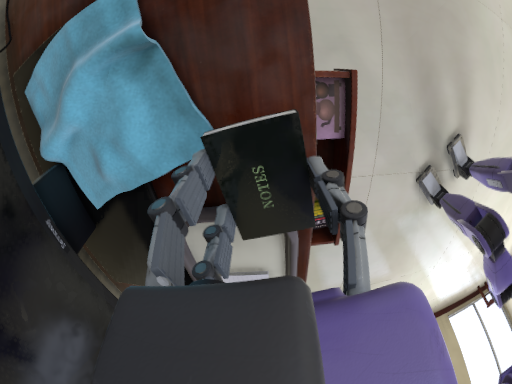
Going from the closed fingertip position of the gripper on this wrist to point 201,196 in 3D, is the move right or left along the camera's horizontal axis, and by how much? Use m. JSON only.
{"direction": "left", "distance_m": 0.041}

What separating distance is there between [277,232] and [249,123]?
0.103 m

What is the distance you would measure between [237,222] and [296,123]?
0.099 meters

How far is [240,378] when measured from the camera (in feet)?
0.048

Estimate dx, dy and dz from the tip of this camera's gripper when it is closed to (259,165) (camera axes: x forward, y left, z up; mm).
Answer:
(-2, 4, 18)

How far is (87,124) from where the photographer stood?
0.172 m

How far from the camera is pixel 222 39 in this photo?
0.490 feet

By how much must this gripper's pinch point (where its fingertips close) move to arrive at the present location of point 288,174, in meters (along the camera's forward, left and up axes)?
(0.002, -0.018, 0.012)

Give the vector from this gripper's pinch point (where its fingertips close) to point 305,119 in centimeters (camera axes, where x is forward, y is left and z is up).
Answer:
(3.7, -4.1, 7.0)

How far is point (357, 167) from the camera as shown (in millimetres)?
656

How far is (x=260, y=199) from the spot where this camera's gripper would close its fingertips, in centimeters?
1.7

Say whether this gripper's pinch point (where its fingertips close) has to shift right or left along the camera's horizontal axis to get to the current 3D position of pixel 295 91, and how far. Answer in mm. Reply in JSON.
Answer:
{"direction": "right", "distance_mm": 30}

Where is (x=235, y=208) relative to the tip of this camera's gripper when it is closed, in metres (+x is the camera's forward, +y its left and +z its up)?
(0.021, 0.024, -0.015)

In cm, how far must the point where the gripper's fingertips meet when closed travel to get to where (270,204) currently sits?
2.2

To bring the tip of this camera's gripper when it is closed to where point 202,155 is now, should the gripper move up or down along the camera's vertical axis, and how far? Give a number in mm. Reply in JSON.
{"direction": "up", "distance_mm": 25}

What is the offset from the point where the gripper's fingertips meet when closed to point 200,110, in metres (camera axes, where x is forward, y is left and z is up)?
(0.033, 0.061, 0.078)

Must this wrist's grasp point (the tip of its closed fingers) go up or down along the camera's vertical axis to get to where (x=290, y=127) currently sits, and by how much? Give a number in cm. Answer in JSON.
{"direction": "up", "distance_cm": 4.3}

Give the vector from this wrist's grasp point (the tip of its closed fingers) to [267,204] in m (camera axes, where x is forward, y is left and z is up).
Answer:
(0.018, -0.003, -0.011)

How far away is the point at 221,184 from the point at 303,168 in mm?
64

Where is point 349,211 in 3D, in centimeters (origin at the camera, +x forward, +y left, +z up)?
(9.7, -4.7, -1.0)
